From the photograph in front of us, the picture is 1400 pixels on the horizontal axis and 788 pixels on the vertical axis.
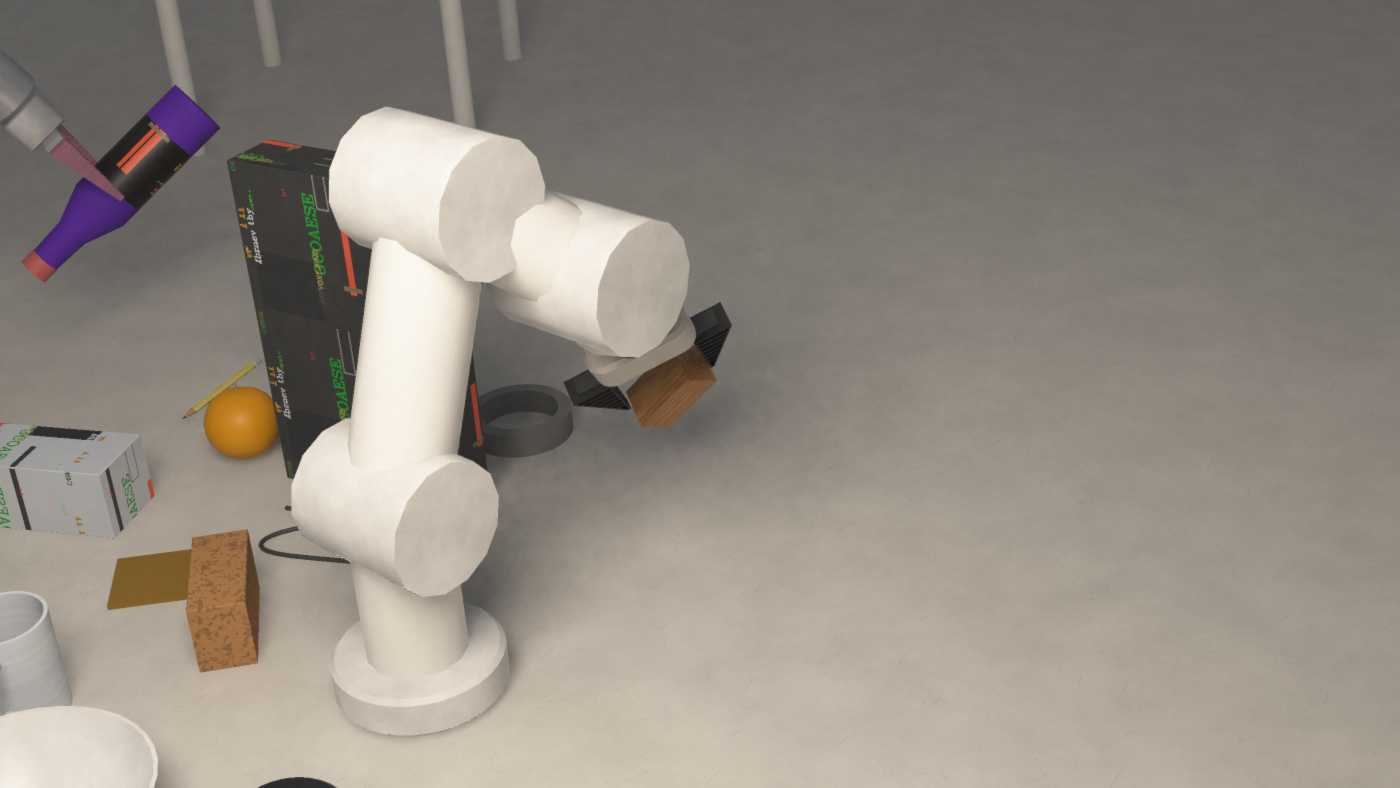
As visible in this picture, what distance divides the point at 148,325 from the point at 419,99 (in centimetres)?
74.5

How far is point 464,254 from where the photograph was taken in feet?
3.930

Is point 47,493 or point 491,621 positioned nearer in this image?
point 491,621

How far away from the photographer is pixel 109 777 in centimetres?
125.9

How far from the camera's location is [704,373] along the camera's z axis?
1500mm

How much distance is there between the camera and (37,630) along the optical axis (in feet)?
4.318

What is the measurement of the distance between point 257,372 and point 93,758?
64.5 cm

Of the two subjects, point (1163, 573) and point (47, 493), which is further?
point (47, 493)

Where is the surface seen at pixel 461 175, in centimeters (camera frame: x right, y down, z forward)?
(-15.9, -14.5, 117.5)

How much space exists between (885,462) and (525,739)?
18.81 inches

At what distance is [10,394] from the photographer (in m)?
1.830

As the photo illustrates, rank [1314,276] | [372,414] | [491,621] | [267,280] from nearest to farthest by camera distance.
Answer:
[372,414], [491,621], [267,280], [1314,276]

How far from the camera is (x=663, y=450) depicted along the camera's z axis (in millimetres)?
1663

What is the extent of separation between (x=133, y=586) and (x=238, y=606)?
17.5cm

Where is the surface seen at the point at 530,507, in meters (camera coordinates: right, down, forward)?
(-0.152, 0.102, 1.587)

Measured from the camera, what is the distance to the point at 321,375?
1565mm

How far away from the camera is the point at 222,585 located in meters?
1.396
